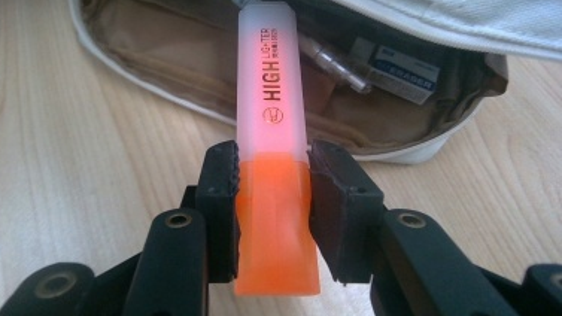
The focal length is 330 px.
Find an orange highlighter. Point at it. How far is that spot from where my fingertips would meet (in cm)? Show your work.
Where the fingertips would meet: at (271, 167), depth ≈ 11.2 cm
Orange highlighter: at (278, 272), depth ≈ 7.6 cm
Forward = object depth − fingertip depth = 7.6 − 11.2 = -3.6 cm
Right of the fingertips ≈ -0.1 cm
Down from the fingertips ≈ 2.3 cm
Total distance = √(forward² + right² + down²) = √((-3.6)² + (-0.1)² + 2.3²) = 4.3 cm
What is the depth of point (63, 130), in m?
0.17
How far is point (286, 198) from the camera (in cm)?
8.3
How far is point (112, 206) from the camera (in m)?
0.15
